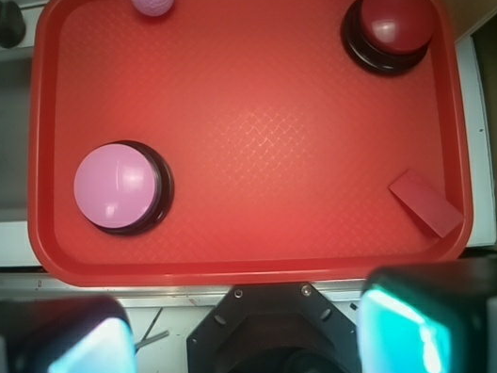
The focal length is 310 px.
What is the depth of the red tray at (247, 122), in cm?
29.6
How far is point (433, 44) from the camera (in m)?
0.30
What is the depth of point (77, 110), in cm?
29.6
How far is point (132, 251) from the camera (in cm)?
28.9
